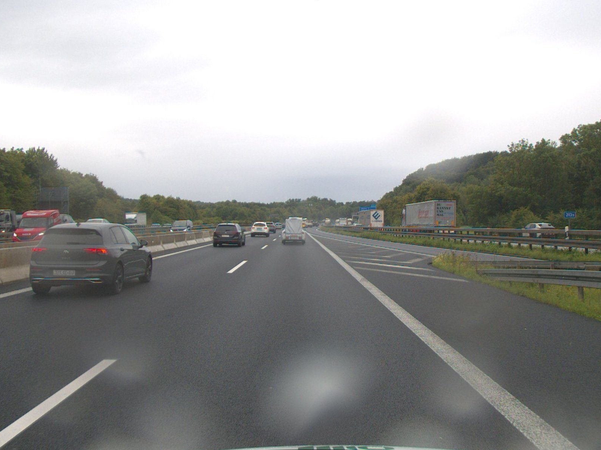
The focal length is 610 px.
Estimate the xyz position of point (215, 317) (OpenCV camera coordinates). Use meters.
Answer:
(-1.38, 1.43, 9.85)

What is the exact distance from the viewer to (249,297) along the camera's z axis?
12.7 meters

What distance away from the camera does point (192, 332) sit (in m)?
8.68

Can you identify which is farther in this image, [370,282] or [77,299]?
[370,282]

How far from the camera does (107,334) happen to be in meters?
8.29

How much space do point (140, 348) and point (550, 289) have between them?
981 cm

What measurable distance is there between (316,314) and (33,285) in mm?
5234

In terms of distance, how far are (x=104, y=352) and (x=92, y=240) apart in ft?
16.5

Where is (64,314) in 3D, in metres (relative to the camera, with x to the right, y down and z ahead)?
(-4.06, 1.46, 10.53)

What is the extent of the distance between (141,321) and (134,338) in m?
1.37

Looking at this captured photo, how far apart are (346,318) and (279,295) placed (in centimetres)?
337

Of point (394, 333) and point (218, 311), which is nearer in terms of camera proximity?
point (394, 333)

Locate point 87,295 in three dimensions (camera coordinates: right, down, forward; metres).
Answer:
(-4.40, 1.40, 12.64)

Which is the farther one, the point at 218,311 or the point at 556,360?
the point at 218,311

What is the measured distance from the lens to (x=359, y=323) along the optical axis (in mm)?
9441

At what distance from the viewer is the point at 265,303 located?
38.4ft

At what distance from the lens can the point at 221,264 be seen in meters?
22.3

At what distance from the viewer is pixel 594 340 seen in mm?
8202

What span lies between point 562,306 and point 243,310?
639 centimetres

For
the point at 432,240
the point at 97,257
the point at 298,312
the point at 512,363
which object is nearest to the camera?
the point at 512,363

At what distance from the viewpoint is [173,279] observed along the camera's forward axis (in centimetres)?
1629

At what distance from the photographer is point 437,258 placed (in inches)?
957

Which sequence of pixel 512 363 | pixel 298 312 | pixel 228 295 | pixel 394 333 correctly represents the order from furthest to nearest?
pixel 228 295, pixel 298 312, pixel 394 333, pixel 512 363
